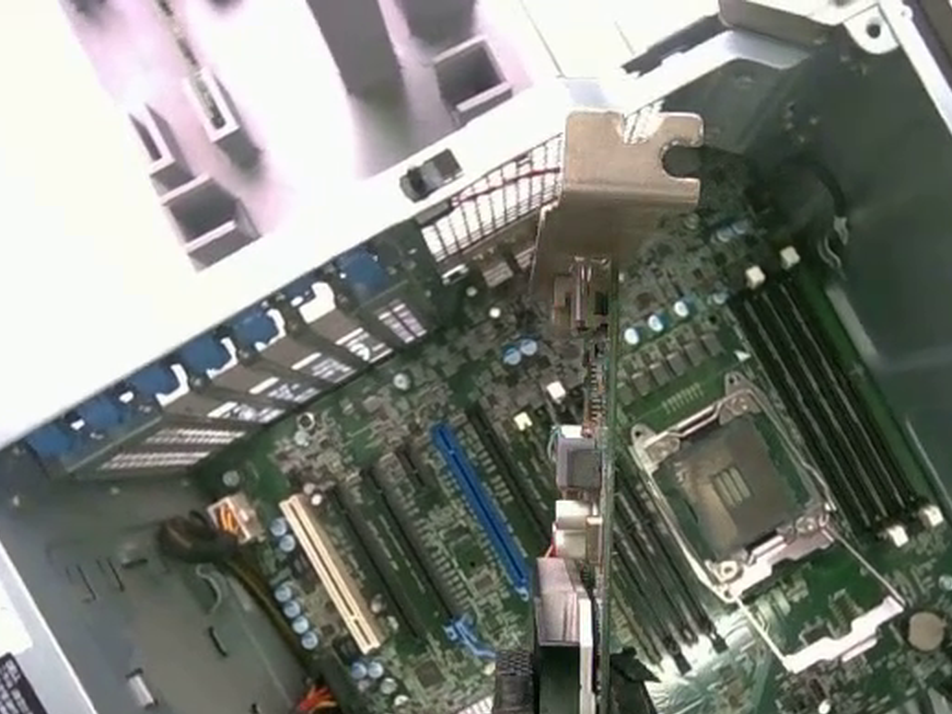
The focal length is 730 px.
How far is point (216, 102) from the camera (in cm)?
35.7
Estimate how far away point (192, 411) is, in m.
0.28
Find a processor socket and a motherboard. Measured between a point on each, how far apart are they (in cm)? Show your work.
Processor socket: at (733, 488), depth ≈ 37.1 cm
Motherboard: at (796, 580), depth ≈ 37.1 cm
Gap across the image ≈ 5.8 cm
Depth gap = 37.1 - 37.1 = 0.0 cm
Distance = √(gap across the image² + depth gap²) = √(5.8² + 0.0²) = 5.8 cm
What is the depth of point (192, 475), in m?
0.37
